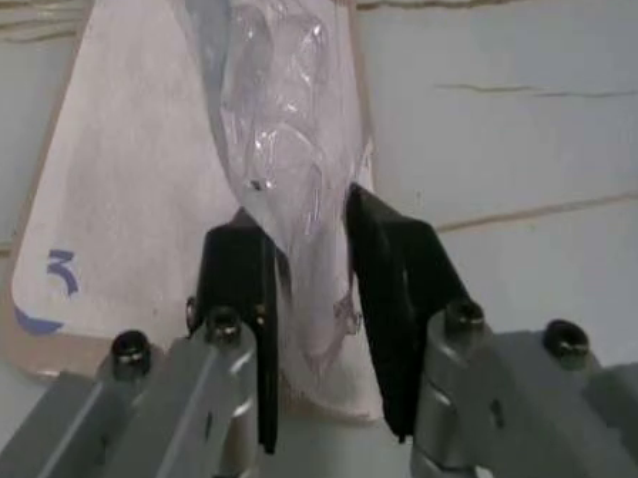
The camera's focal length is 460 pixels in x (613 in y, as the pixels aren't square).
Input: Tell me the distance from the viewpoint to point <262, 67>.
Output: Maybe 6.5 inches.
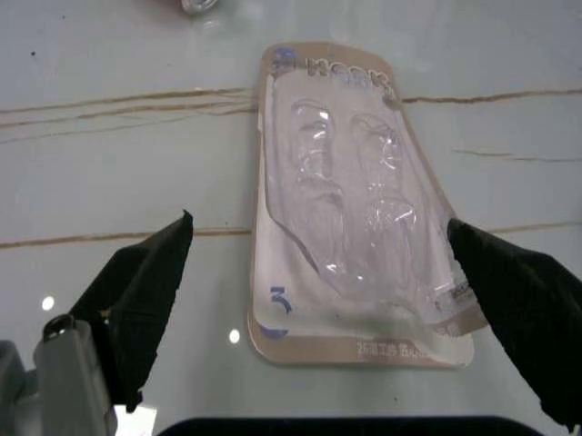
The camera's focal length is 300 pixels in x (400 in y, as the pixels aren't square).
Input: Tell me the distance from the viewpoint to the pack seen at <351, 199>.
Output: Maybe 6.7 inches.
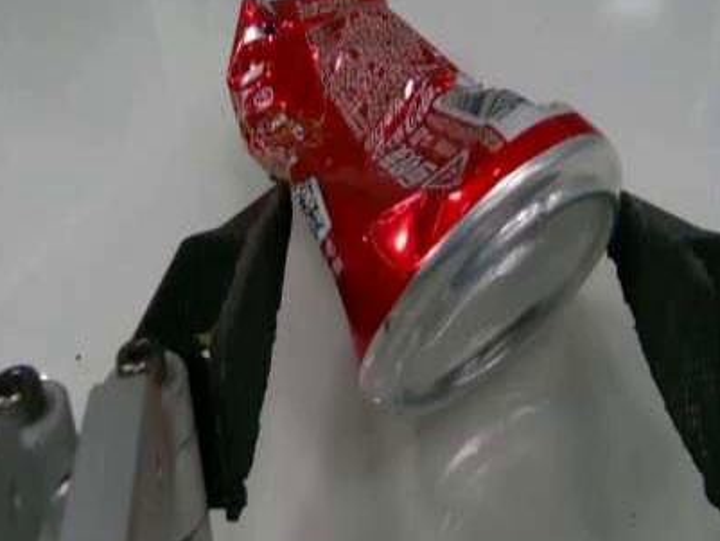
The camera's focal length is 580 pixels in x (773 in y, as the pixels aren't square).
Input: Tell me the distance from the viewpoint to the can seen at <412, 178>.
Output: Maybe 3.8 inches.
